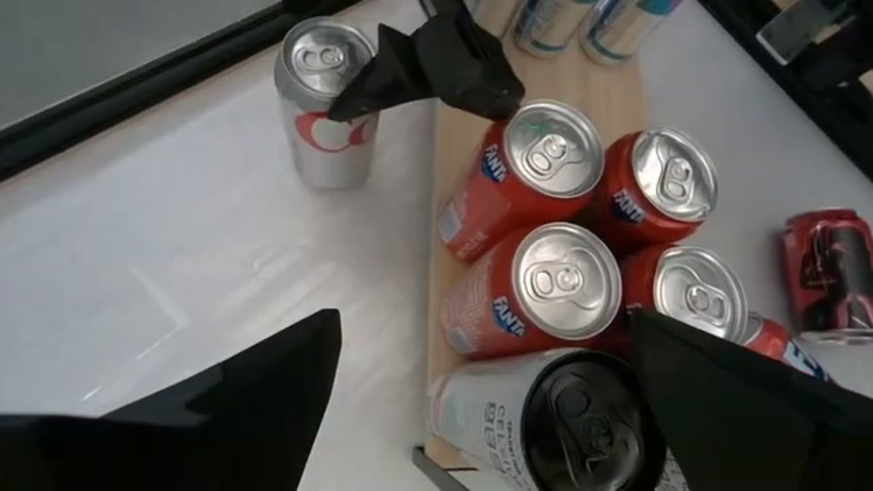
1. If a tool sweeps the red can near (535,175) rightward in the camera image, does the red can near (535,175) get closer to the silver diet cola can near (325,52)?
no
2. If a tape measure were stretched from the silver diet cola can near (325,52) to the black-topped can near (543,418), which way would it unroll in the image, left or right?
right
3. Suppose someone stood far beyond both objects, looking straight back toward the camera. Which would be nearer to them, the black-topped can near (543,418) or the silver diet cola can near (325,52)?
the silver diet cola can
